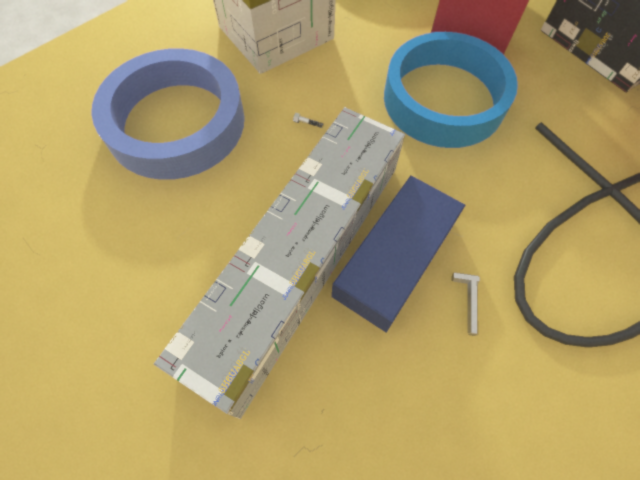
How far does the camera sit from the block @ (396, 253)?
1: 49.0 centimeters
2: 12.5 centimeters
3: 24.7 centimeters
3

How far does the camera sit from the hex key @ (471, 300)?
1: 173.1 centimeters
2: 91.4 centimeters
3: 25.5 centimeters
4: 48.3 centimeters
3

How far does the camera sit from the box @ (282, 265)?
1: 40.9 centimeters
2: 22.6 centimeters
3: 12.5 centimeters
2

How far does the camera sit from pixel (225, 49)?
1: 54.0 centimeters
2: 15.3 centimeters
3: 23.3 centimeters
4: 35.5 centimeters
4

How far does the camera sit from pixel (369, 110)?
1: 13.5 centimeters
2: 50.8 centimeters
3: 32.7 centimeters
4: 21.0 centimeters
3

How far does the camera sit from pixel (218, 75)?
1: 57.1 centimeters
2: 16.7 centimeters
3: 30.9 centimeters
3

